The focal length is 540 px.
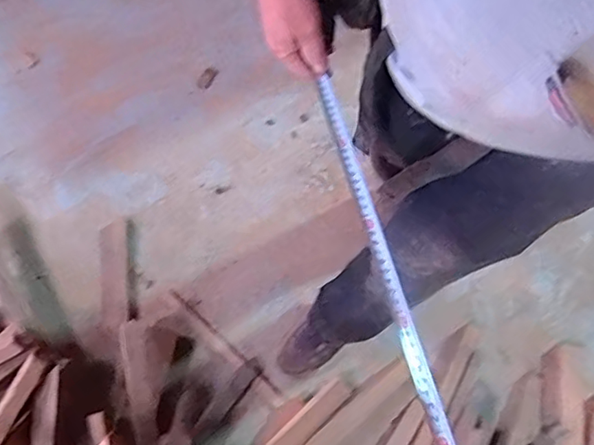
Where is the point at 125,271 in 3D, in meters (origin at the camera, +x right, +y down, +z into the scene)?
(-0.416, 0.119, 1.271)

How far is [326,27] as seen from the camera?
0.596 meters

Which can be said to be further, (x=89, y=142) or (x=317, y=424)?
(x=89, y=142)

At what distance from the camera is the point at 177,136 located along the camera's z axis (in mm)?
1386

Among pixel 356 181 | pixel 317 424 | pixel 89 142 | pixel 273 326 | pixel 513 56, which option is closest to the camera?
pixel 513 56

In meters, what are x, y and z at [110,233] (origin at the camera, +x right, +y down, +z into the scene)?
(-0.461, 0.028, 1.293)

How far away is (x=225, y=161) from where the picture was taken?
4.486 ft

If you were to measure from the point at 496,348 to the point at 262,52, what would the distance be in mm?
955

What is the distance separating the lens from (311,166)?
1366mm

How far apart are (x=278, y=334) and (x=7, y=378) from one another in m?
0.578

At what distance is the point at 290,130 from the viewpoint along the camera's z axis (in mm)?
1402

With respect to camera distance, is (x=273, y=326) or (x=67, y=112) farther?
(x=67, y=112)

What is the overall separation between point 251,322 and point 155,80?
707 mm

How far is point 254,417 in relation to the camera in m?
1.179

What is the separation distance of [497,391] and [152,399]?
74.3 centimetres

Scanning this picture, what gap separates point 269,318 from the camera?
125.1cm

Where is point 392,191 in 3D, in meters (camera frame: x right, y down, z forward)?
(0.122, -0.040, 0.702)

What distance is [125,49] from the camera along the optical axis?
148.0 cm

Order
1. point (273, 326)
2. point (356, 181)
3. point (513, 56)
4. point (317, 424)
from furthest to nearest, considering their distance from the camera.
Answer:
point (273, 326) → point (317, 424) → point (356, 181) → point (513, 56)

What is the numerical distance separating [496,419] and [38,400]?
95.0cm

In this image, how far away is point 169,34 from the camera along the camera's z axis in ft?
4.874

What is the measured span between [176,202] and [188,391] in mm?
456
